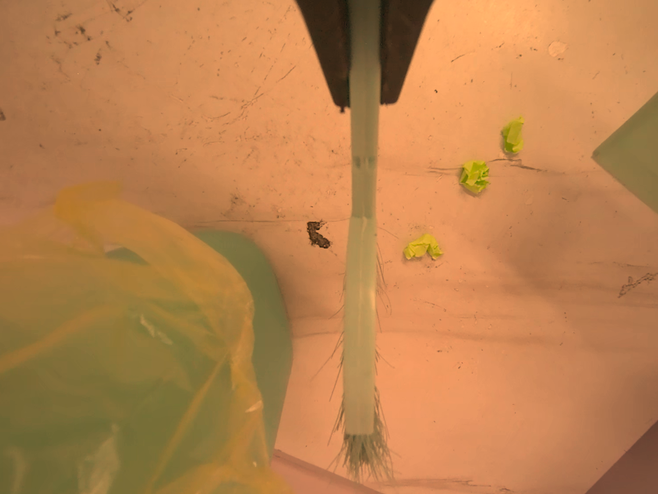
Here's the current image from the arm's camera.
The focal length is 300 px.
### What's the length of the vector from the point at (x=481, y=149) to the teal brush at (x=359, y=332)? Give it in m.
0.269

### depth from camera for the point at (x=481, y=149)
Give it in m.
0.284

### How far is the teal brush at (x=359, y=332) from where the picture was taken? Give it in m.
0.088

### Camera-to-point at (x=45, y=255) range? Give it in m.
0.148

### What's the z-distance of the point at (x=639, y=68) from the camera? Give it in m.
0.250

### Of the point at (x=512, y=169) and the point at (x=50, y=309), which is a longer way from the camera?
point at (x=512, y=169)

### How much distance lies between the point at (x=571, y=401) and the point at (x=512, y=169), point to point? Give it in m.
0.308

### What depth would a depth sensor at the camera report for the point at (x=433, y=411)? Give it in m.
0.370

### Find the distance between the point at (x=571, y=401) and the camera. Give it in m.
0.350

